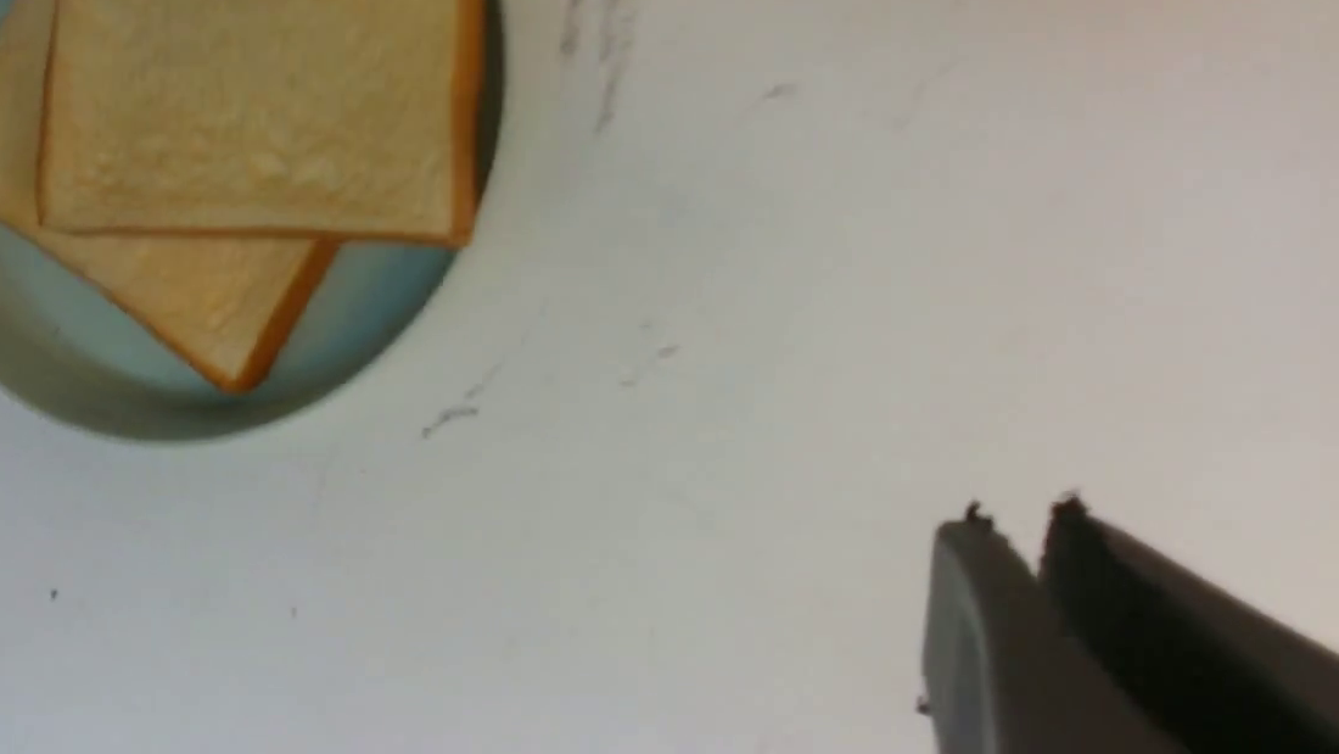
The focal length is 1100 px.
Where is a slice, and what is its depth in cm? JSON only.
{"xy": [264, 85], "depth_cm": 28.4}
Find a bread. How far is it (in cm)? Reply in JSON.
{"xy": [216, 292], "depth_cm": 29.8}
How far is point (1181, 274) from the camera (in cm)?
27.1
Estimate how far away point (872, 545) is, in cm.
28.7
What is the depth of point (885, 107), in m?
0.283
